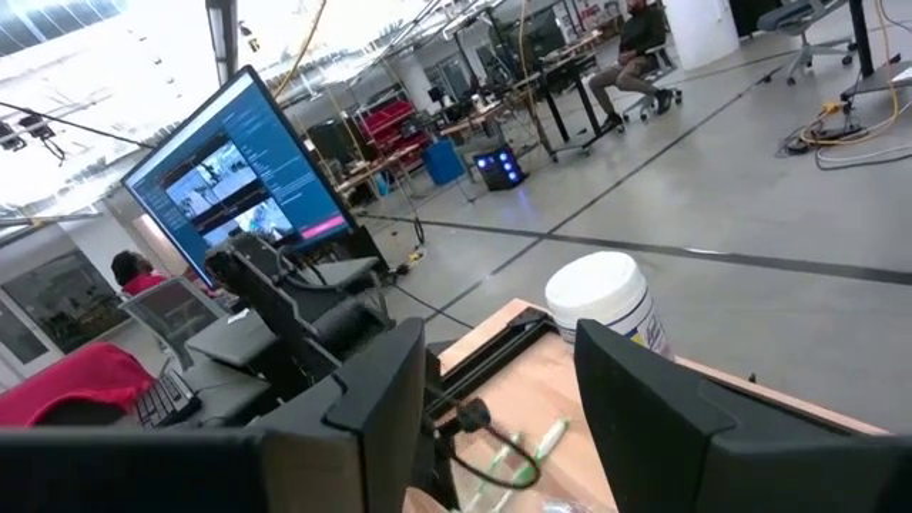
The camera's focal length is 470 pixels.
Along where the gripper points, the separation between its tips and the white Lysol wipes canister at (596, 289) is 34.6 centimetres.
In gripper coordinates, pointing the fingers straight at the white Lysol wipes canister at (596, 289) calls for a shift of 13.3 centimetres to the right and 14.4 centimetres down.
